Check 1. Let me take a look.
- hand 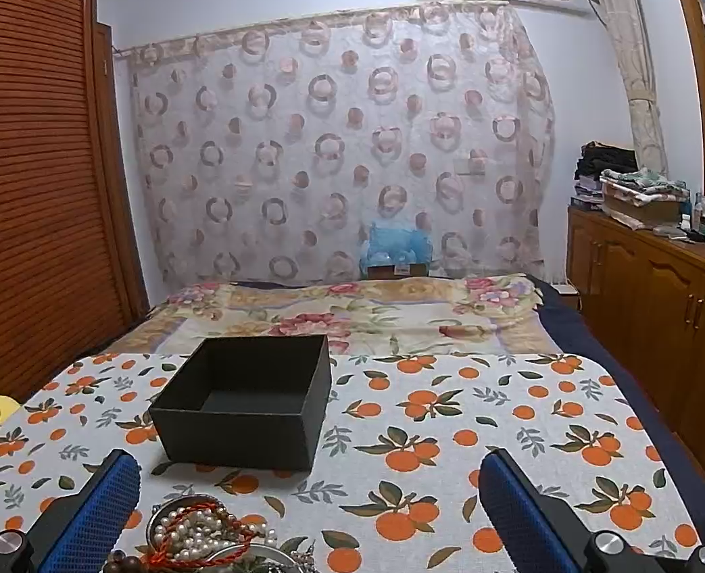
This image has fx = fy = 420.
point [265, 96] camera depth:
2046 mm
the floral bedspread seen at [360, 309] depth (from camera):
1412 mm
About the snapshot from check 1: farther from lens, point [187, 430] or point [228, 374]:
point [228, 374]
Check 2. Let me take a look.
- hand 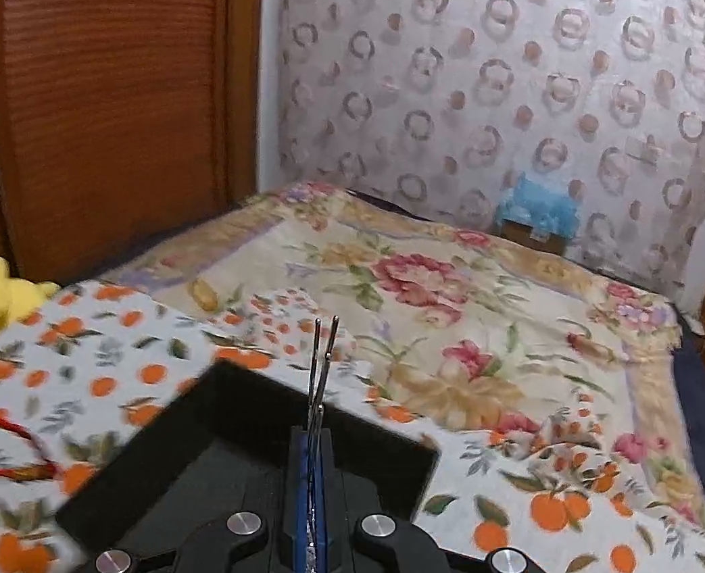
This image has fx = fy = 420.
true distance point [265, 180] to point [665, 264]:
2176 mm
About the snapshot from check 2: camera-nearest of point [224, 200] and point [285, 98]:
point [224, 200]
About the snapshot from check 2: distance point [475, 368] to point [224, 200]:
984 mm
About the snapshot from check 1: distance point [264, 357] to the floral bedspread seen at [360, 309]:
1017 mm
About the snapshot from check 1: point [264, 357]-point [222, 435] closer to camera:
point [222, 435]
